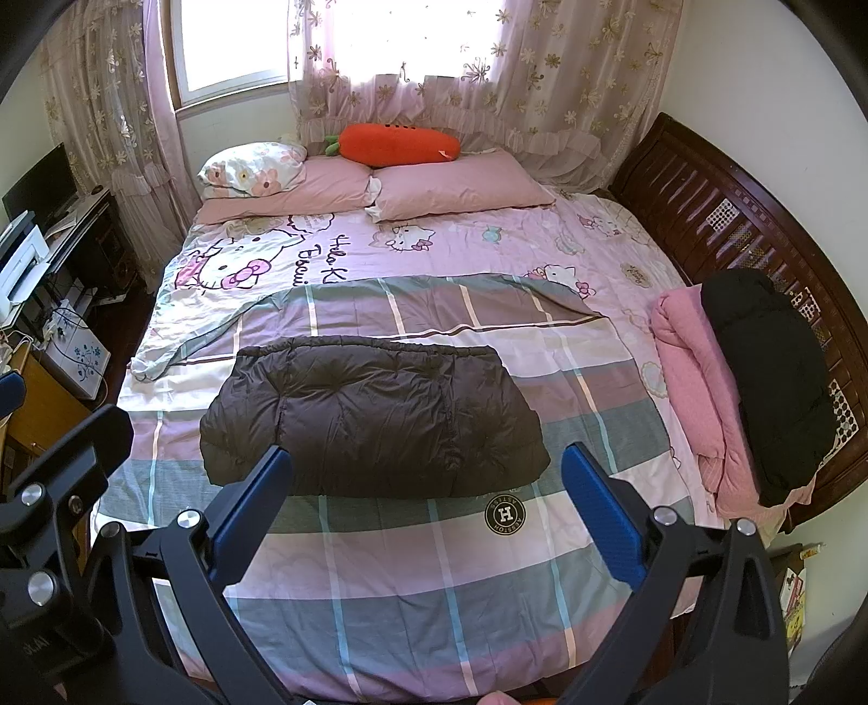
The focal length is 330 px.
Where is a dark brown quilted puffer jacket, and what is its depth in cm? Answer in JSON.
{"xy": [369, 412], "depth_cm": 52.8}
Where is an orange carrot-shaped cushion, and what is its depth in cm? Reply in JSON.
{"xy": [402, 144], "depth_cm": 112.9}
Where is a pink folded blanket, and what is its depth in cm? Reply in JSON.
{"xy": [689, 391], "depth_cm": 69.2}
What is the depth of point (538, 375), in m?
0.77
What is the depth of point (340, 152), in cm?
113.2
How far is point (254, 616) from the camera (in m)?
0.41
